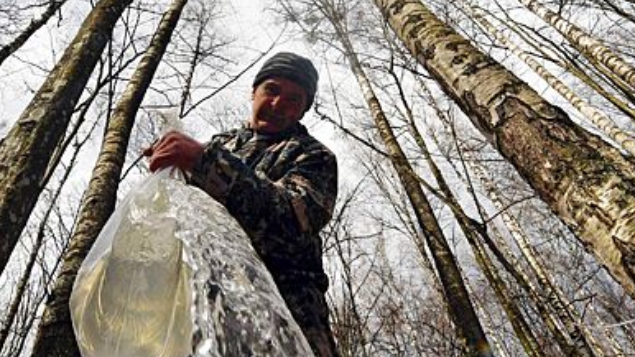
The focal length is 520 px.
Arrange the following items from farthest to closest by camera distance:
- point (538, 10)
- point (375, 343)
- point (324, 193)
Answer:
point (375, 343) > point (538, 10) > point (324, 193)

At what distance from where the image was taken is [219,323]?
137cm

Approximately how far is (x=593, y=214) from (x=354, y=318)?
230 inches

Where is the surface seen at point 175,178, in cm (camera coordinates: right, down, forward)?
(-51, 0, 184)

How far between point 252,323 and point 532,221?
8.90m

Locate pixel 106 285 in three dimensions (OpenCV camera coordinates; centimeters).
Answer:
(-65, 33, 159)

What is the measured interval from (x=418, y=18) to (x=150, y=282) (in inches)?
51.6

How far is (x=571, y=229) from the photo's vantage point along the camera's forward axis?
116cm

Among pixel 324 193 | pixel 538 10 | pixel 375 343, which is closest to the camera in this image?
pixel 324 193

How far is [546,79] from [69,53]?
505 centimetres

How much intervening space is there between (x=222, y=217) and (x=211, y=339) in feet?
1.42

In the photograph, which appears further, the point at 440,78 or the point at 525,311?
the point at 525,311

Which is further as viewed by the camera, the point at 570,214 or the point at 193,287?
the point at 193,287

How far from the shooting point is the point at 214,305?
1405mm

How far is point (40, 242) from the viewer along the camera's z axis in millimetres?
6628

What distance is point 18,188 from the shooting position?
161cm

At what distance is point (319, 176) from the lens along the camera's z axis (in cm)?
216

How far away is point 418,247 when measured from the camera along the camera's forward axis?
6623mm

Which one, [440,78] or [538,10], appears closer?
[440,78]

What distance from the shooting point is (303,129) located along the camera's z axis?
2.62m

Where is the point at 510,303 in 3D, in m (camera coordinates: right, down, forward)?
(1.35, 0.87, 3.79)

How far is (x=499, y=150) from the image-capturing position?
1.35 m

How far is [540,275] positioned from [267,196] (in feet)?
13.9
